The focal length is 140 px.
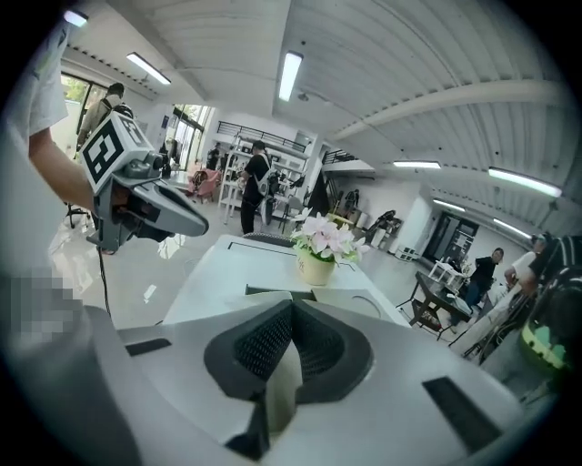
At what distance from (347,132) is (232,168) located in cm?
296.7

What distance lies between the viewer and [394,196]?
419.6 centimetres

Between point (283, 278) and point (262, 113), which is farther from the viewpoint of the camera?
point (262, 113)

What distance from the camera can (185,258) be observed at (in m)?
1.319

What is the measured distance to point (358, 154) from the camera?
146.34 inches

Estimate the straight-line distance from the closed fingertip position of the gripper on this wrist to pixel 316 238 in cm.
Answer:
23.6

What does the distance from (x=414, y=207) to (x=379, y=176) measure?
6.331ft

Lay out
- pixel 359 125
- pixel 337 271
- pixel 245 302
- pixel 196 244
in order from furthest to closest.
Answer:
pixel 359 125 > pixel 196 244 > pixel 337 271 > pixel 245 302

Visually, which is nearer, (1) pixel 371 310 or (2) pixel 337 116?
(1) pixel 371 310

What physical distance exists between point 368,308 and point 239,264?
1.155ft

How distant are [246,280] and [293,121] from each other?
167.06 inches

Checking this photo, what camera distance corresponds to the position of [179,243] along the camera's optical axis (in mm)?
1496

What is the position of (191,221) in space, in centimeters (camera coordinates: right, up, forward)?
(-12.5, 1.4, 14.9)

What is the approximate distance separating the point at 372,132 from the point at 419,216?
325.0 cm

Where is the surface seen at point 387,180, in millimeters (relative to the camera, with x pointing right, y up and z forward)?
(3634, 1985, 4421)

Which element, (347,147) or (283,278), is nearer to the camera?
(283,278)

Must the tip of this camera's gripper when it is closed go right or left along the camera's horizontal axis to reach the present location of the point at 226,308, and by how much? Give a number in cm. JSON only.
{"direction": "left", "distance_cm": 11.7}

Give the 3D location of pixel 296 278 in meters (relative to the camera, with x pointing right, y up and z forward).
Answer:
(0.014, -0.134, 0.389)

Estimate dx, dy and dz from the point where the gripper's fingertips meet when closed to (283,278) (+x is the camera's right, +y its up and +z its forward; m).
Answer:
(-0.018, -0.074, 0.269)

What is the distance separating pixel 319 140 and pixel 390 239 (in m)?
4.015

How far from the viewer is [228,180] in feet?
10.390

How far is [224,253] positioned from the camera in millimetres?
389

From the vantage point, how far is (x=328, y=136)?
344.8cm

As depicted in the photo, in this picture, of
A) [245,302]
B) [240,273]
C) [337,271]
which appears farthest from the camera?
[337,271]

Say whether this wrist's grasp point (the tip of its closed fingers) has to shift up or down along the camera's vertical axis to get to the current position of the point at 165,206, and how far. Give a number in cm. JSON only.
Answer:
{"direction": "up", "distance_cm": 8.4}

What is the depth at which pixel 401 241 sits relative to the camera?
4.033 meters

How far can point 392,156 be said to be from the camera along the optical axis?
3042 mm
